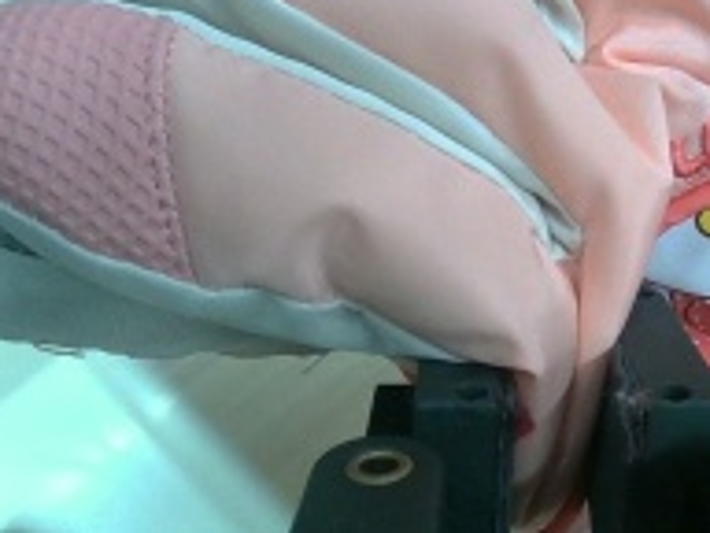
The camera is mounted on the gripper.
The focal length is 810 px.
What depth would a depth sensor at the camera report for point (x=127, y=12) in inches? Point (x=127, y=12) appears at a camera distance of 3.0 inches.
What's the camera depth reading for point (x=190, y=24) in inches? The camera sees point (x=190, y=24) at a depth of 3.0 inches.
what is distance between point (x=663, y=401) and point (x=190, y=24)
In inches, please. The distance from point (x=663, y=401) to point (x=190, y=24) is 2.2 inches.
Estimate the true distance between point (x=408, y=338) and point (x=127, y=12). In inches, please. The actual distance between point (x=408, y=338) and point (x=127, y=12) is close to 1.6 inches.
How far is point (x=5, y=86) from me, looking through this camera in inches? Point (x=5, y=86) lies at roughly 3.0 inches from the camera.
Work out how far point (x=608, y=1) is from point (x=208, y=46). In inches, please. A straight line from point (x=608, y=1) to point (x=208, y=46) would be 1.6 inches long.
